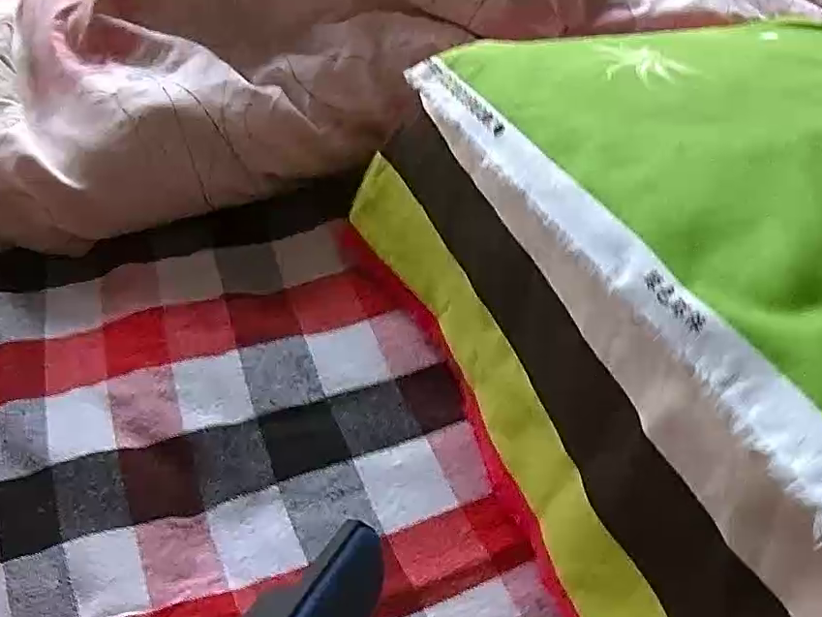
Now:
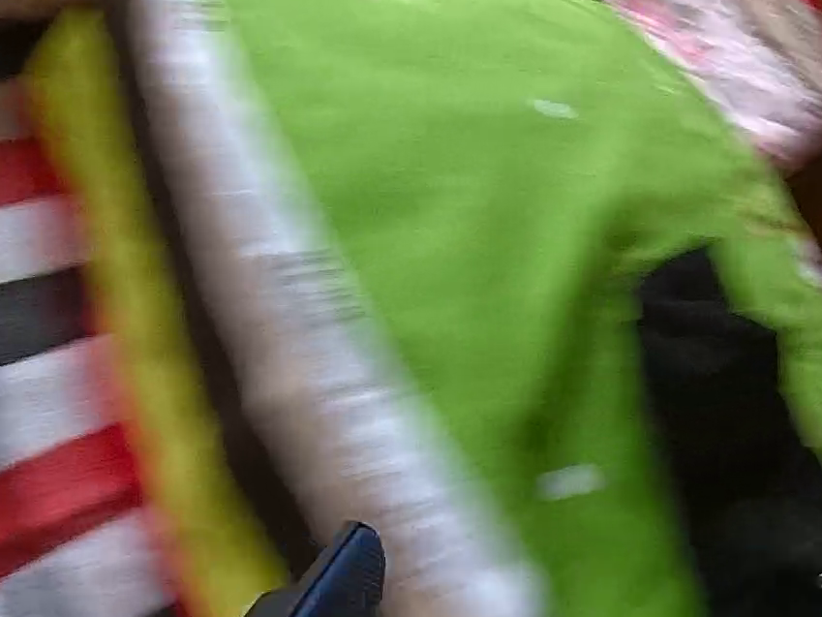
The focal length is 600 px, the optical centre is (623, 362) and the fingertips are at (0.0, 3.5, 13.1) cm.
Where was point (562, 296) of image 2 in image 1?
out of view
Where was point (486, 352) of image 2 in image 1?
out of view
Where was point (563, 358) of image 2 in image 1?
out of view
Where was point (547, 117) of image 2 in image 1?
out of view
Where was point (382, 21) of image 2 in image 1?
[656, 92]
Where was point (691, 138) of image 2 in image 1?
out of view
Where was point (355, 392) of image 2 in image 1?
[738, 382]
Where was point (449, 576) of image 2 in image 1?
out of view
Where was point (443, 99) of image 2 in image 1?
[737, 139]
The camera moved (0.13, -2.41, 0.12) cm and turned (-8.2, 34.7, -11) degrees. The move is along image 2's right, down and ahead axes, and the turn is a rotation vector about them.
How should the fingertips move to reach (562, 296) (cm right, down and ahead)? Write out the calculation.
Same point in image 1: out of view, so can't triangulate
Depth by eye ≈ 19.9 cm
Right of the camera = (x - centre x) · depth / focal length = (562 - 623) · 19.9 / 600 = -2.0 cm
Down from the camera = (y - centre y) · depth / focal length = (296 - 362) · 19.9 / 600 = -2.2 cm
From the fingertips = (right, down, depth) - fingertips = (-2.0, -2.2, 19.9) - (0.0, 3.5, 13.1) = (-2.0, -5.7, 6.8) cm
Would the fingertips close on that exact spot? no
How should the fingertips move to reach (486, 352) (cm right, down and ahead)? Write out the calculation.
Same point in image 1: out of view, so can't triangulate
Depth by eye ≈ 17.4 cm
Right of the camera = (x - centre x) · depth / focal length = (486 - 623) · 17.4 / 600 = -4.0 cm
Down from the camera = (y - centre y) · depth / focal length = (352 - 362) · 17.4 / 600 = -0.3 cm
From the fingertips = (right, down, depth) - fingertips = (-4.0, -0.3, 17.4) - (0.0, 3.5, 13.1) = (-4.0, -3.8, 4.3) cm
Would the fingertips close on that exact spot? no
